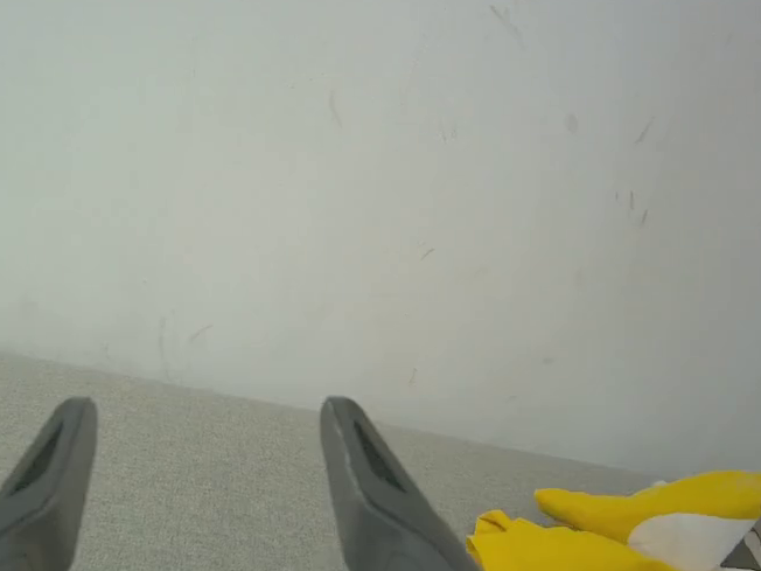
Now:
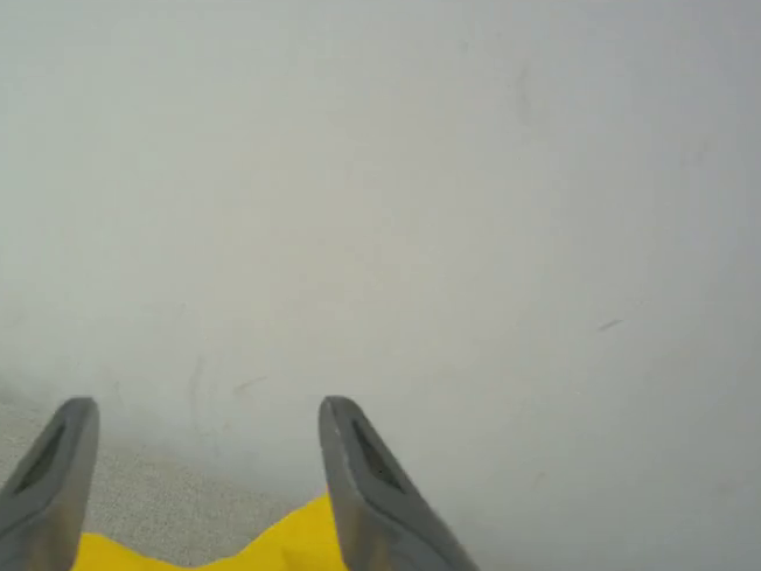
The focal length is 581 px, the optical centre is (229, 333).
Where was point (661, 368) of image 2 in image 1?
[470, 275]
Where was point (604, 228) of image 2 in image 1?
[407, 186]
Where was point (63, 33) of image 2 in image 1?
[43, 107]
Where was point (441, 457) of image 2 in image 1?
[341, 364]
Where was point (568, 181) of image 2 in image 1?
[378, 159]
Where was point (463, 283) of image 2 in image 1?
[328, 235]
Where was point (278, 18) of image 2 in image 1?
[179, 82]
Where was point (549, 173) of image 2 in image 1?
[364, 156]
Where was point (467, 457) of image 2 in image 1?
[359, 361]
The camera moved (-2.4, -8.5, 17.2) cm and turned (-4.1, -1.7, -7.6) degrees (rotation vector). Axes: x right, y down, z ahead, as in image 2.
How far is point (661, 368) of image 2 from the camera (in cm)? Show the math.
Same point in image 1: (470, 275)
Lens distortion: too large to triangulate
Depth ≈ 36.3 cm
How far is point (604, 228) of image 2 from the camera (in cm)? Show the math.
Same point in image 1: (407, 186)
Lens distortion: small
With the camera's turn undone = (407, 186) rotated by (4.1, 1.7, 7.6) degrees = (451, 166)
Shift in x = 451 - 604 = -153 px
Pixels from centre = 451 - 229 = 222 px
Depth = (focal length × move right - pixels from centre × move ahead) / shift = (581 × (-2.4) - 222 × 17.2) / (-153) = (-1394.4 - 3818.4) / (-153) = -5212.8 / (-153) = 34.1 cm
